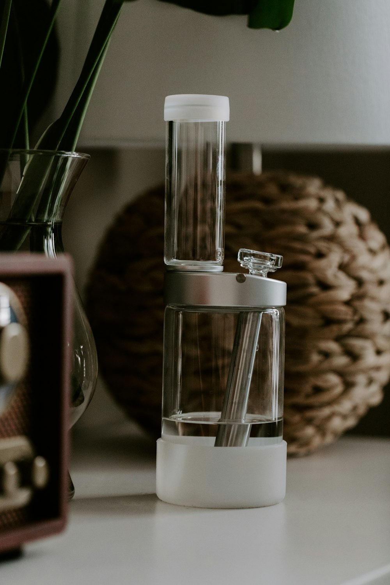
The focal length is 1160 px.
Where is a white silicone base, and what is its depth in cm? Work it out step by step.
Position in the image: (220, 474)
Opposite edges: (157, 473), (284, 477)
Span in pixels = sqrt((284 - 157)^2 + (477 - 473)^2) = 127 px
Actual span ≈ 6.8 cm
Depth = focal length * actual span / span in pixels = 1160 * 6.8 / 127 = 62.1 cm
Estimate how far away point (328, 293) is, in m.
0.736
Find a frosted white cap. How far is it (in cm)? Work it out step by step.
Position in the image: (196, 108)
Opposite edges: (163, 107), (229, 108)
Span in pixels = sqrt((229 - 163)^2 + (108 - 107)^2) = 66 px
Actual span ≈ 3.5 cm
Depth = focal length * actual span / span in pixels = 1160 * 3.5 / 66 = 61.5 cm
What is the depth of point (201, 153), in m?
0.646
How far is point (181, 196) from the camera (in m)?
0.647
